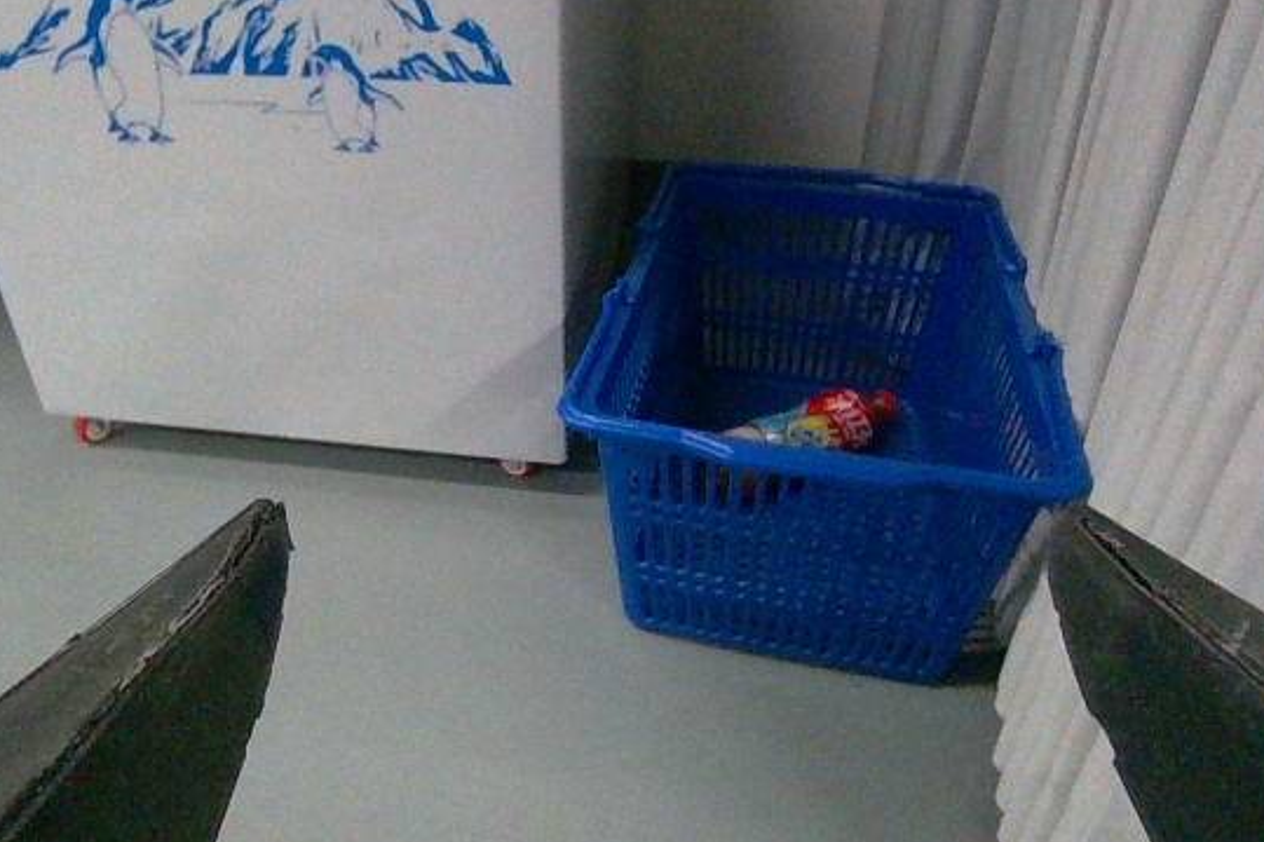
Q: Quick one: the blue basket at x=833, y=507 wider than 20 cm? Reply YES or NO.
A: YES
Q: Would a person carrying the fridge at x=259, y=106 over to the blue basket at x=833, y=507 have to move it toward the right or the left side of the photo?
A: right
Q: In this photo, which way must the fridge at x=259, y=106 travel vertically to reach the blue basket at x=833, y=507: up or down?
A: down
